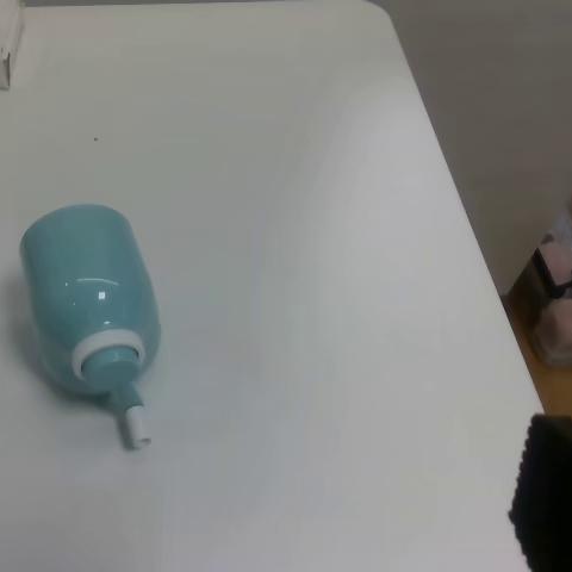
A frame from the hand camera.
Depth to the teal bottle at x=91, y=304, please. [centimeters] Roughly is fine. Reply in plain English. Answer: From where the picture was taken, the teal bottle at x=91, y=304 is about 34 cm away.
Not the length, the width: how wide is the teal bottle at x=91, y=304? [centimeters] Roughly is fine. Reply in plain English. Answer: To fit around the teal bottle at x=91, y=304, the fingers should spread 6 cm.
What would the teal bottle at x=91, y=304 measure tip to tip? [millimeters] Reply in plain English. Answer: From one end to the other, the teal bottle at x=91, y=304 is roughly 112 mm.
